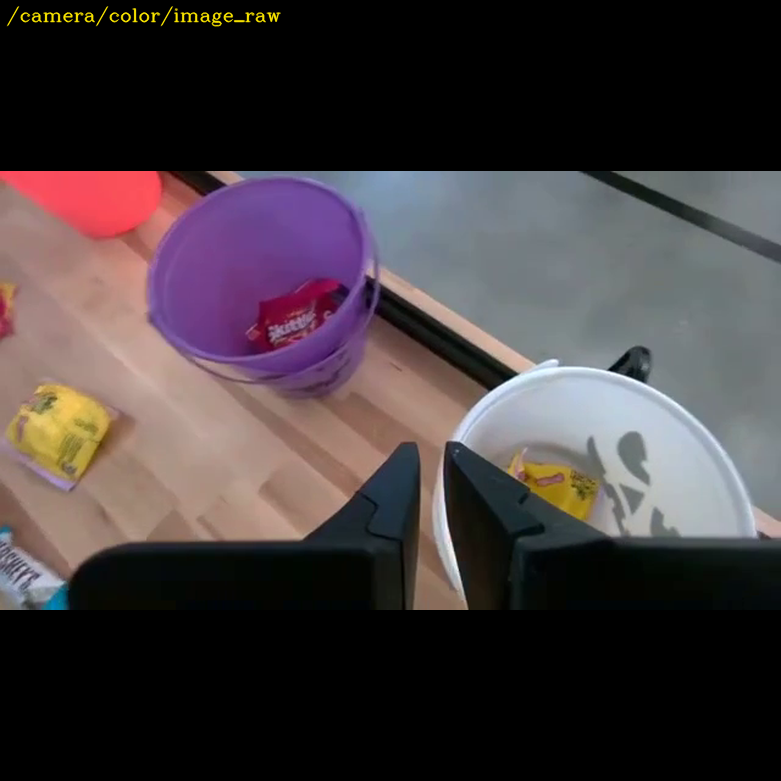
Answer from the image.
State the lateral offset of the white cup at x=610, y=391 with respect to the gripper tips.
10.6 centimetres to the right

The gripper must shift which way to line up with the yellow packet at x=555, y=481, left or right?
Right

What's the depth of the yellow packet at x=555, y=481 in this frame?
28.4 centimetres

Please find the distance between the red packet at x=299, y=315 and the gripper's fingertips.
26.2 centimetres

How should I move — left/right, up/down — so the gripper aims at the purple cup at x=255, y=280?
13.4 centimetres to the left, then 2.5 centimetres up

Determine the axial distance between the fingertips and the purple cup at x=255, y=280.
25.5 centimetres

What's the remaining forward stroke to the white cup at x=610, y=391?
10.7 centimetres

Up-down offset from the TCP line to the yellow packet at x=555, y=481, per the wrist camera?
10.5 centimetres down

